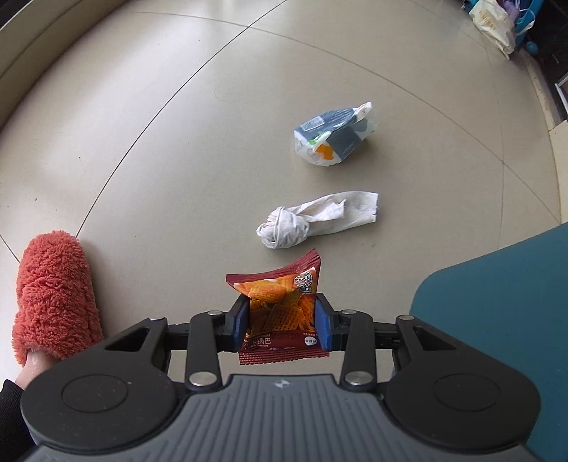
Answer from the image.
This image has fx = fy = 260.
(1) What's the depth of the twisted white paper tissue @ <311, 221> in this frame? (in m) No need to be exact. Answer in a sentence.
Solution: The distance from the camera to the twisted white paper tissue @ <311, 221> is 0.30 m.
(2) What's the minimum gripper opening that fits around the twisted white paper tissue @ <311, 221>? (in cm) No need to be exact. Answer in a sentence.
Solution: The breadth of the twisted white paper tissue @ <311, 221> is about 4 cm.
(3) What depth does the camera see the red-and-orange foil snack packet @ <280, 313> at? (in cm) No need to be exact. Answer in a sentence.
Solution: The z-distance from the camera to the red-and-orange foil snack packet @ <280, 313> is 13 cm.
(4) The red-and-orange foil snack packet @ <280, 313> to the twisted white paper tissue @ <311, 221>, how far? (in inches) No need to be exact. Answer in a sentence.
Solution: Taking depth into account, the red-and-orange foil snack packet @ <280, 313> and the twisted white paper tissue @ <311, 221> are 7 in apart.
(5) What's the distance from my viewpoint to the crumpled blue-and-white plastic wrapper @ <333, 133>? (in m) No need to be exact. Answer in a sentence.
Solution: Relative to the camera, the crumpled blue-and-white plastic wrapper @ <333, 133> sits at a depth of 0.31 m.
